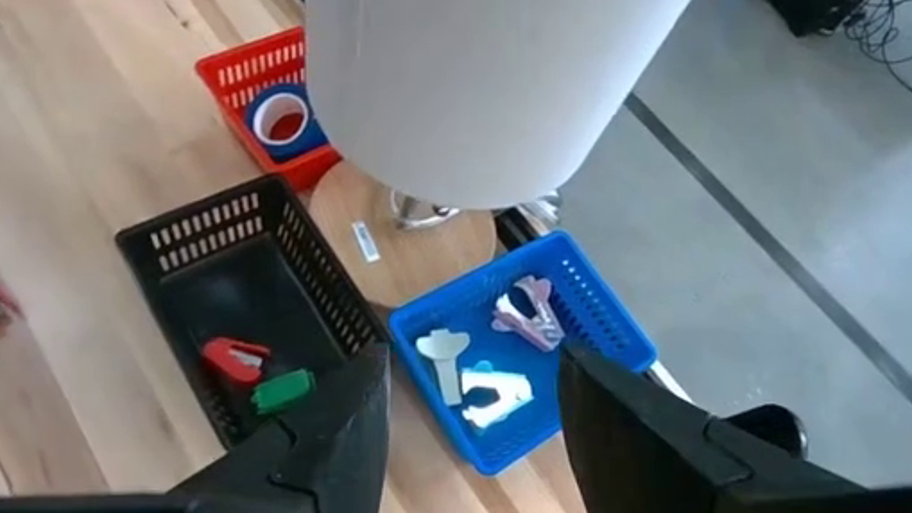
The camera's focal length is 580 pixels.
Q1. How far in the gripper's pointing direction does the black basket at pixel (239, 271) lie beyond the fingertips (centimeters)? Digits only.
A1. 28.6

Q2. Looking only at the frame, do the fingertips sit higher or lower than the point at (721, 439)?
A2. higher

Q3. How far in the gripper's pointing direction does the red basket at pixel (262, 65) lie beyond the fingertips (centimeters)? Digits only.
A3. 38.7

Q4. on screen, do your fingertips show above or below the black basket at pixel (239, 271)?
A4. below

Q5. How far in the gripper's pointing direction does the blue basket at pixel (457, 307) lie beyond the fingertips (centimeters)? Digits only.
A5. 28.0

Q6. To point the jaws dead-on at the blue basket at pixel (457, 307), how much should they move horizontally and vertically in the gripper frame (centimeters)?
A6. 1.1 right and 11.7 down

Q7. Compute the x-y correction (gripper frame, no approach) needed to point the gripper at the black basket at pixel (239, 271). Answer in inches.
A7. 5.6 left and 3.6 down

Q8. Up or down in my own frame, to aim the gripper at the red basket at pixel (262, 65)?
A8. up

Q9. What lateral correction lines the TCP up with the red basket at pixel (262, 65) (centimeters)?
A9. 14.1 left

